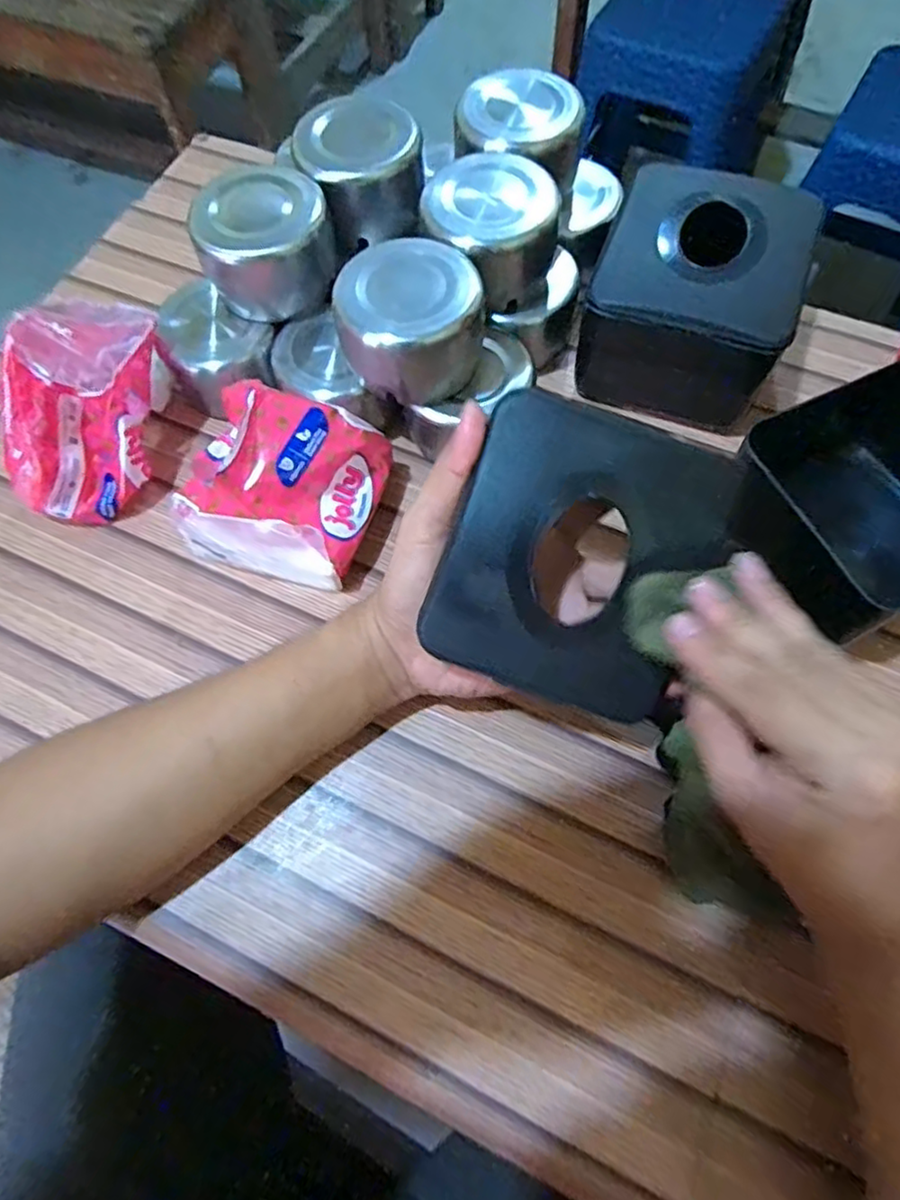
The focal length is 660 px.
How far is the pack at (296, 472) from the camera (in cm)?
38.3
